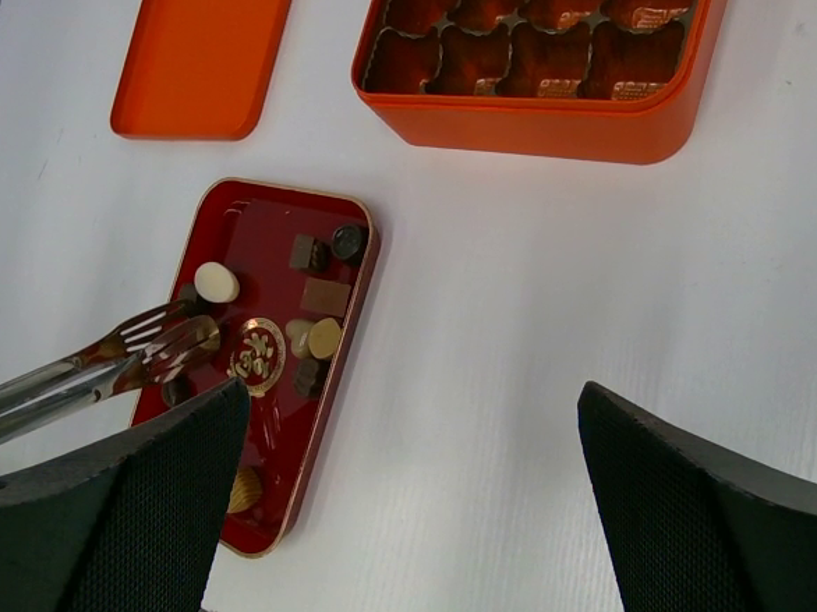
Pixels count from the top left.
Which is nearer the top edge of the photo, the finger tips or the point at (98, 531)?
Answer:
The finger tips are nearer the top of the photo than the point at (98, 531).
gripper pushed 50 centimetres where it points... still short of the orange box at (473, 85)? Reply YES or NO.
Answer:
NO
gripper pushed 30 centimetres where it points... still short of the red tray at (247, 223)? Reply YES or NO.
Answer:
NO
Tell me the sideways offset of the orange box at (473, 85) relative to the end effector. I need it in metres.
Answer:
For the orange box at (473, 85): 0.033 metres to the right.
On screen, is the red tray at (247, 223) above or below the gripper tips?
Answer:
The red tray at (247, 223) appears above the gripper tips in the camera image.
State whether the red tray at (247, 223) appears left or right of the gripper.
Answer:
The red tray at (247, 223)? left.
